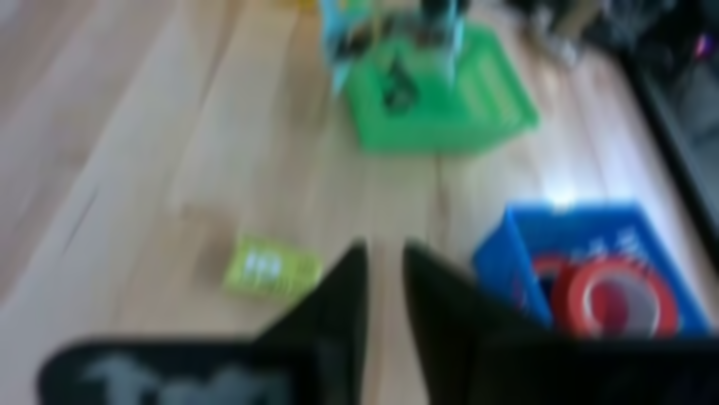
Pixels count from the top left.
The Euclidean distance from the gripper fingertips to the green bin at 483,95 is 11 inches.
